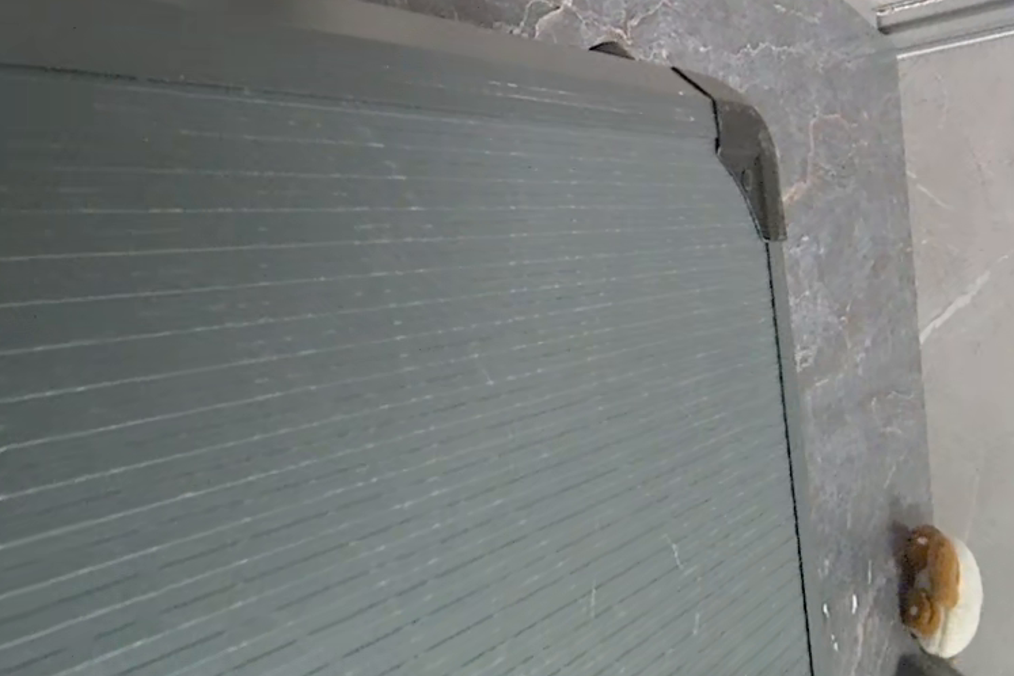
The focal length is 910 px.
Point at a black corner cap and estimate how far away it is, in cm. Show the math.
Position in the image: (744, 147)
Endpoints: (711, 78), (785, 228)
Apparent size = sqrt((785 - 711)^2 + (228 - 78)^2) = 167 px
True size ≈ 4.8 cm
Distance = focal length * true size / apparent size = 910 * 4.8 / 167 = 26.2 cm
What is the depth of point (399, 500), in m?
0.141
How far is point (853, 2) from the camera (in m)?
0.675
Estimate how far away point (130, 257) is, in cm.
11.4
